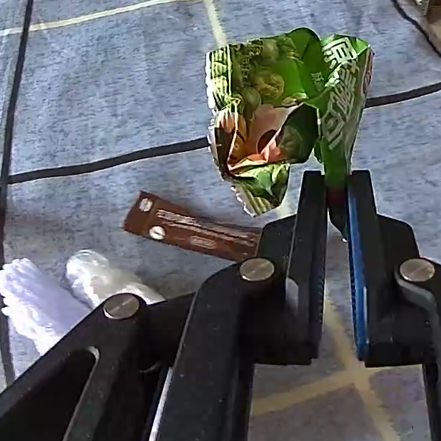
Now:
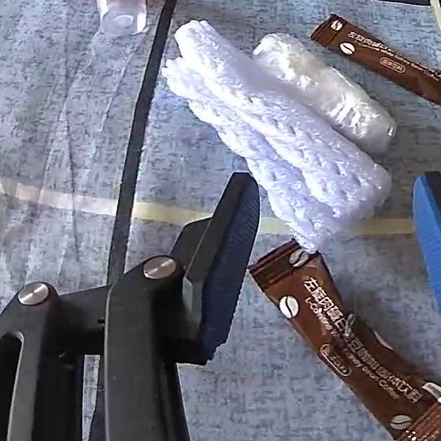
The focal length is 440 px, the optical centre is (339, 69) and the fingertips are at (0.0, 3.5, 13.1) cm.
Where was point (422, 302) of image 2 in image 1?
out of view
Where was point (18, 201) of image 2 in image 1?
out of view
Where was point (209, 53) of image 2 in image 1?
[24, 302]
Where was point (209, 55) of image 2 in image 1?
[25, 304]
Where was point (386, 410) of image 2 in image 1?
out of view
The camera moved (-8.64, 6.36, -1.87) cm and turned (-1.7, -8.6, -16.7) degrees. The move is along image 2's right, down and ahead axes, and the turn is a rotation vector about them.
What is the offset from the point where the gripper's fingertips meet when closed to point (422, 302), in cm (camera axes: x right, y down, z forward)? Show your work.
Match in image 1: out of view, so can't triangulate
Depth by eye ≈ 15.4 cm
Right of the camera ≈ 3.2 cm
Down from the camera ≈ 9.2 cm
Offset = (right, down, depth) - fingertips = (3.2, 9.2, 15.4) - (0.0, 3.5, 13.1) = (3.2, 5.7, 2.3) cm
Between the fingers? no
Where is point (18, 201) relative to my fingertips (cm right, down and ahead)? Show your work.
Match in image 1: out of view, so can't triangulate
Depth by eye ≈ 13.8 cm
Right of the camera ≈ -13.1 cm
Down from the camera ≈ 5.4 cm
Offset = (right, down, depth) - fingertips = (-13.1, 5.4, 13.8) - (0.0, 3.5, 13.1) = (-13.1, 1.9, 0.7) cm
Between the fingers? no
